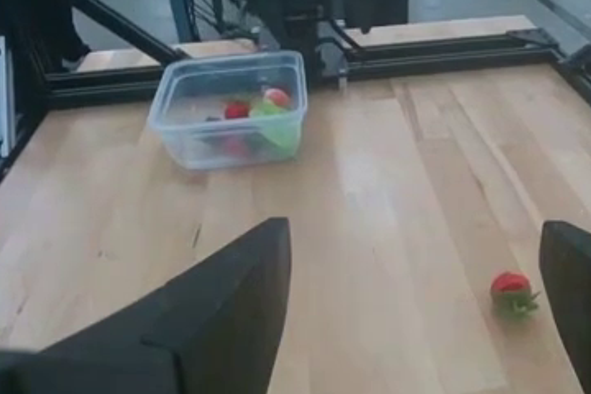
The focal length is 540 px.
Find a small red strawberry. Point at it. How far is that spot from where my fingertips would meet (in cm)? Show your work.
Where the fingertips would meet: at (423, 251), depth ≈ 10.9 cm
Small red strawberry: at (513, 294), depth ≈ 42.1 cm
Ahead = object depth − fingertip depth = 42.1 − 10.9 = 31.2 cm
Right of the fingertips ≈ 10.1 cm
Down from the fingertips ≈ 8.7 cm
Total distance = √(ahead² + right² + down²) = √(31.2² + 10.1² + 8.7²) = 33.9 cm
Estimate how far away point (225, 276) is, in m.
0.078
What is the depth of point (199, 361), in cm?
6.4
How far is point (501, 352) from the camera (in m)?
0.407
